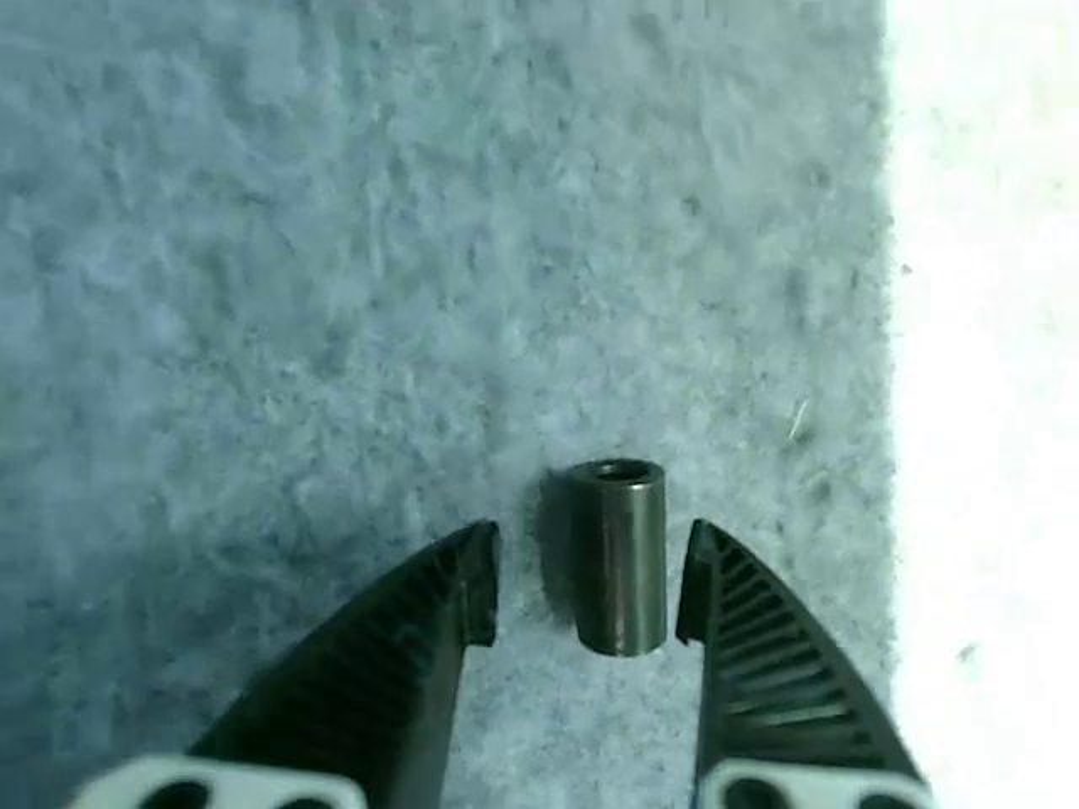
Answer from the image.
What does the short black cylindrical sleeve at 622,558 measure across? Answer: Somewhere near 0.018 m.
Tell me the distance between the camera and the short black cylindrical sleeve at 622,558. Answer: Close to 0.143 m.
